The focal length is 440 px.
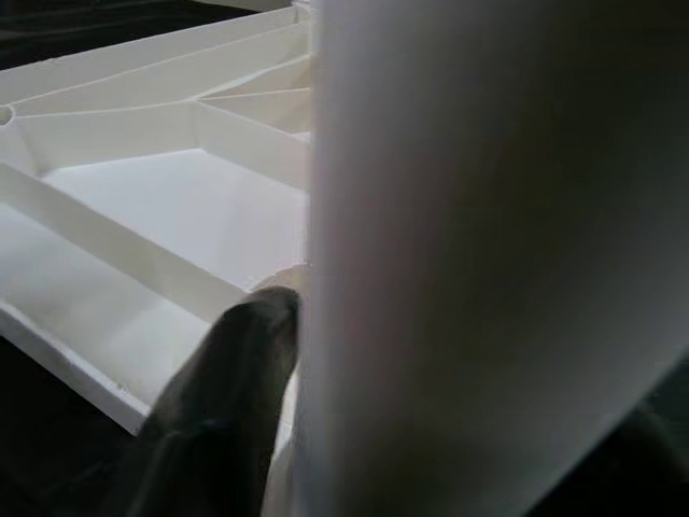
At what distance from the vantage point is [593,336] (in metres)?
0.065

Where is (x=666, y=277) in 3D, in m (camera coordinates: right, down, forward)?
(0.045, 0.003, 0.060)

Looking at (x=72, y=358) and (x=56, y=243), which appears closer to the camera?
(x=72, y=358)

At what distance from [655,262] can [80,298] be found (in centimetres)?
17.2

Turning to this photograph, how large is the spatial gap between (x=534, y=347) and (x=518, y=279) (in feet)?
0.036

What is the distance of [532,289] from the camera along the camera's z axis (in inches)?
2.42

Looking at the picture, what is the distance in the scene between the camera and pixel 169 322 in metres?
0.154

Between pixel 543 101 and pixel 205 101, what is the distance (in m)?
0.228

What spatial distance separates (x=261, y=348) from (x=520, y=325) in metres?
0.039

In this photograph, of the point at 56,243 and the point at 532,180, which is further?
the point at 56,243

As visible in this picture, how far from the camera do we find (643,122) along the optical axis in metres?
0.051

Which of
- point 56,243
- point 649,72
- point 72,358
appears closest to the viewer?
point 649,72

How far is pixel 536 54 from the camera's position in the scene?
51 mm

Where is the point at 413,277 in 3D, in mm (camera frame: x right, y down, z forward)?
(10, 3, 62)

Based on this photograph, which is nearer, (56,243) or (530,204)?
(530,204)

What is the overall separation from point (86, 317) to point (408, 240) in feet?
0.445

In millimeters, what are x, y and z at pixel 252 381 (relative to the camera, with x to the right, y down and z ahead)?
(-14, 19, 64)

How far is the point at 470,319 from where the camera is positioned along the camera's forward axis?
6.2 cm

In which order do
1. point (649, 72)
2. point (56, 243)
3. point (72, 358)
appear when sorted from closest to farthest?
point (649, 72), point (72, 358), point (56, 243)

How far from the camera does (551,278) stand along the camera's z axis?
0.061 m

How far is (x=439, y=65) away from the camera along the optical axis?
57 millimetres

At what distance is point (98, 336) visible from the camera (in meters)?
0.144
